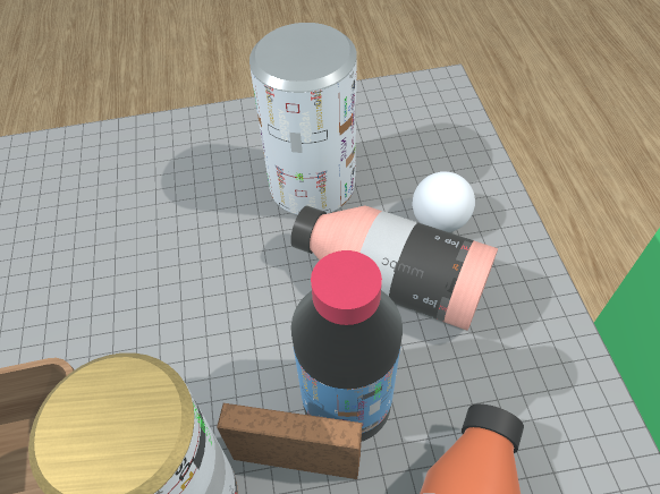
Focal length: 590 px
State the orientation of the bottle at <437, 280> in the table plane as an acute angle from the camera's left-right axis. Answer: 25°
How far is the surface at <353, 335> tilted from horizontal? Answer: 63°
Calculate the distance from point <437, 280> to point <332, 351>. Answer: 4in
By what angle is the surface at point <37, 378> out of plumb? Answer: 0°
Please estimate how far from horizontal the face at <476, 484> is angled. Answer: 4°
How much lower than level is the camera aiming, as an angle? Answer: 53°
